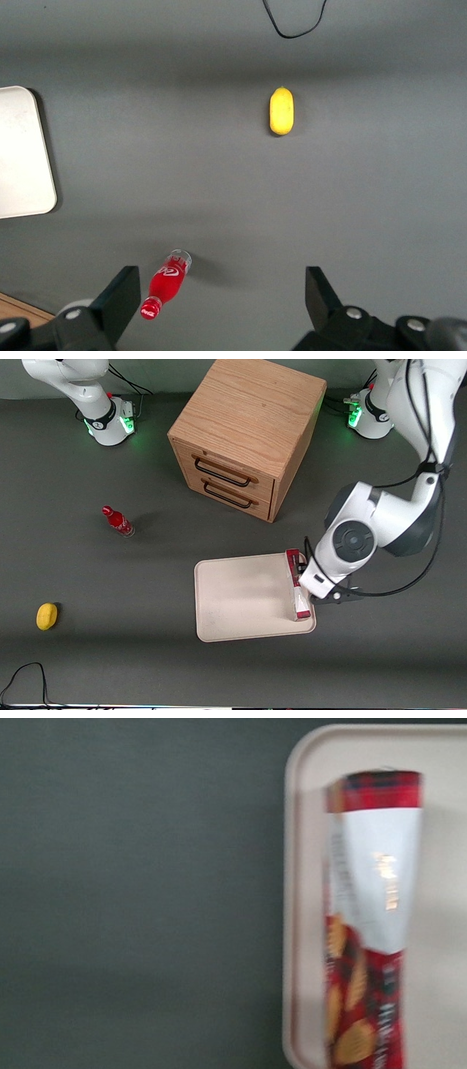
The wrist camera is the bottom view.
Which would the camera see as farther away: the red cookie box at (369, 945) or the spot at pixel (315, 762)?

the spot at pixel (315, 762)

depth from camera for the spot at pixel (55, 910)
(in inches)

14.4 in

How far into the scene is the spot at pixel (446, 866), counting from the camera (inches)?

12.5 in

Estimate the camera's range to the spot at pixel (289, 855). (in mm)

334 mm

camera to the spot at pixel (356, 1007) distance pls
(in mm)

200 mm

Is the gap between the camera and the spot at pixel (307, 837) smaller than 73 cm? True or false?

true

